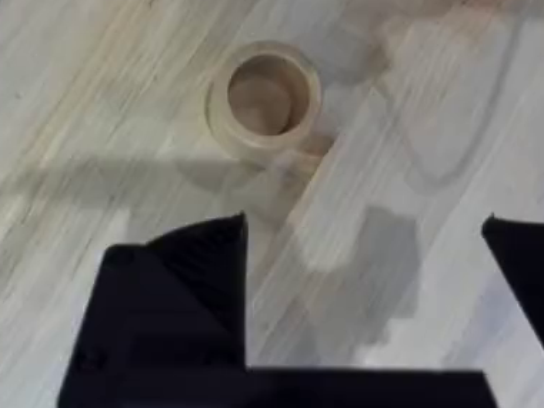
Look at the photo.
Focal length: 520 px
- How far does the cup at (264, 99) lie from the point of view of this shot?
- About 32 centimeters
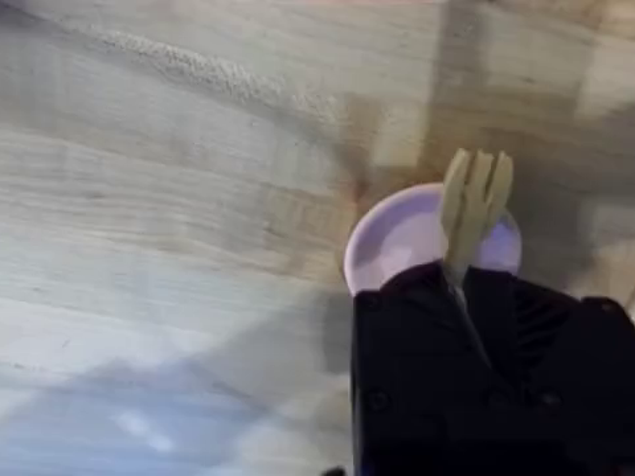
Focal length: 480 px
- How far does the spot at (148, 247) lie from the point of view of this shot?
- About 23 centimeters
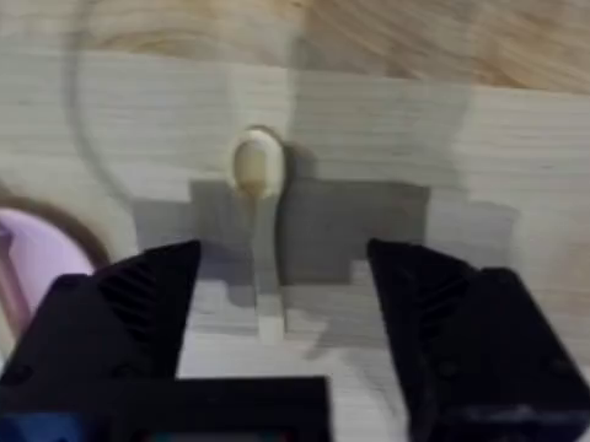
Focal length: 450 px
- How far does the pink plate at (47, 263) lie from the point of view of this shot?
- About 21 centimeters
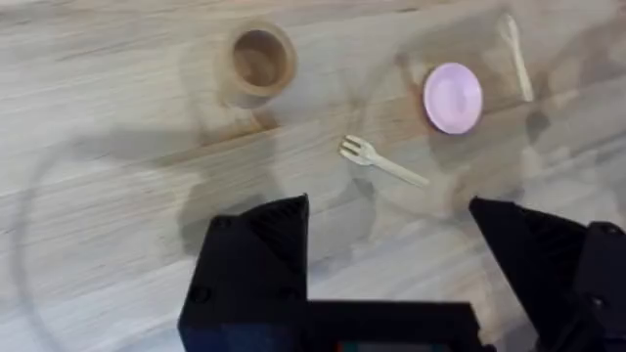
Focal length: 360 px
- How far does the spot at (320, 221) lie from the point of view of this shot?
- About 36 centimeters
